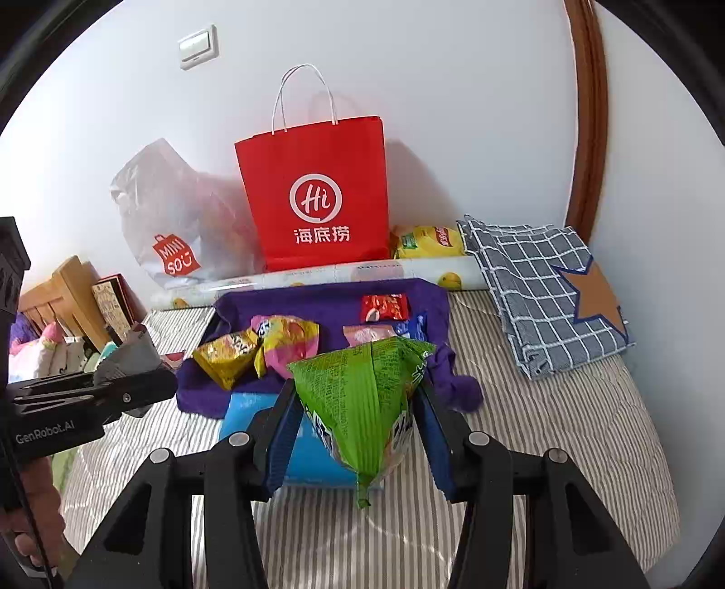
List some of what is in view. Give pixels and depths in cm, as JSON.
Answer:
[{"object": "green snack bag", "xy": [362, 398], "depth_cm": 8.6}]

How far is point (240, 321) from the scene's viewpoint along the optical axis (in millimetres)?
431

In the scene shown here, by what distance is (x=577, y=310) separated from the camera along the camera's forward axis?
0.345 m

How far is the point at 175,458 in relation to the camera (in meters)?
0.064

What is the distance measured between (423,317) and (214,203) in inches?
15.83

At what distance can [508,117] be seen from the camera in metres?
0.382

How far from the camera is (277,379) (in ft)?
1.083

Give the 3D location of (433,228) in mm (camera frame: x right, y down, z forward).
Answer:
(149, -169, 519)

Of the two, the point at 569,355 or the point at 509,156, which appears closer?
the point at 569,355

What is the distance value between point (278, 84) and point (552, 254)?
23.28 inches

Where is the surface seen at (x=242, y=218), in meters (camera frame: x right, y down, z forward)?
(-0.222, -0.185, 0.483)

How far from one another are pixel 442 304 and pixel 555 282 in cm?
21.6

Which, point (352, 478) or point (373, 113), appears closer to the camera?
point (352, 478)

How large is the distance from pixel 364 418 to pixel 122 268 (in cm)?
90.6

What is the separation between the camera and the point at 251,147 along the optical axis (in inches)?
13.52

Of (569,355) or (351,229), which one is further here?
(351,229)

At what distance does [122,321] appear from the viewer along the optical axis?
655mm

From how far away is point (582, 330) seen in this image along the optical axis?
0.319 metres
